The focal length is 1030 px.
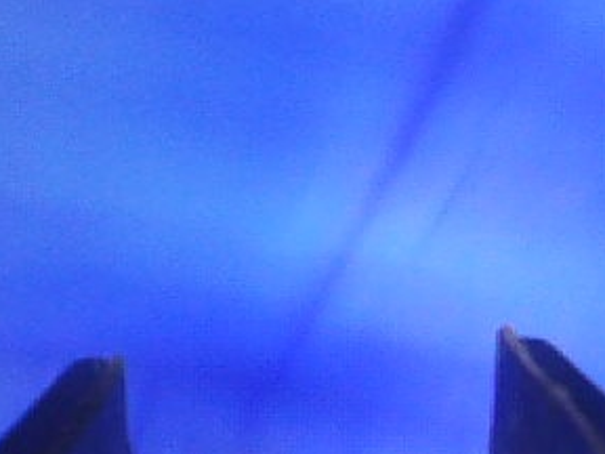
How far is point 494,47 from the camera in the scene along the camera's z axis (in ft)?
0.525

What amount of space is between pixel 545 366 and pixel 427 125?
0.205 feet

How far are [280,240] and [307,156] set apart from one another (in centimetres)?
1.9

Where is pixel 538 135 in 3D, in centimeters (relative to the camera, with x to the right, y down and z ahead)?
(3.9, -1.5, 16.9)

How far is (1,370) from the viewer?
0.675 feet

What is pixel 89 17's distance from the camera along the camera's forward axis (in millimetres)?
151

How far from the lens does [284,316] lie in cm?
19.4

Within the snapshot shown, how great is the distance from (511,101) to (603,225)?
30 millimetres

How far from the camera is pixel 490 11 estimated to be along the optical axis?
15.7 centimetres

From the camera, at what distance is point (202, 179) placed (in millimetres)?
168

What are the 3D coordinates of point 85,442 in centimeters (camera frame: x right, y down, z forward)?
(-2.3, 2.2, 11.1)

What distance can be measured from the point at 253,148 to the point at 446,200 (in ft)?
0.116

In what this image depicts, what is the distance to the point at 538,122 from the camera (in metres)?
0.168

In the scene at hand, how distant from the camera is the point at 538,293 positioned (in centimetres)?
18.8

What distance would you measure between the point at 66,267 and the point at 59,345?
0.077 ft

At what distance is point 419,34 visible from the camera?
15.7 cm

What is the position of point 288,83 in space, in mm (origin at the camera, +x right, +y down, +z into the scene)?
(-2, -22, 158)

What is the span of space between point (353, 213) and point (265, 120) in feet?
0.081
